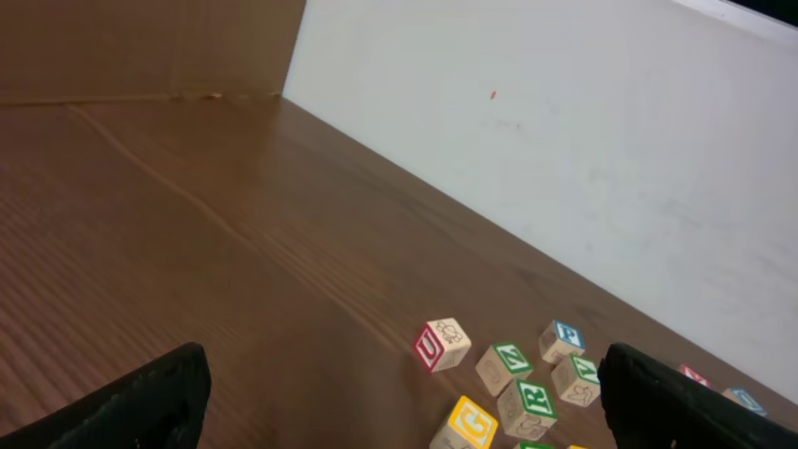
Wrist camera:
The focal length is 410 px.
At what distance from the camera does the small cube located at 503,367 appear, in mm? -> Approximately 327 mm.
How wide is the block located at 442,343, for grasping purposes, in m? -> It's about 0.041 m across.
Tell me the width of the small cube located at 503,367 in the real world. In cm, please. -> About 4.0 cm, judging by the image.
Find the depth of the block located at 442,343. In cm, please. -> Its depth is about 31.7 cm.
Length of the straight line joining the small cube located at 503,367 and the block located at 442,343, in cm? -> I get 5.6 cm.
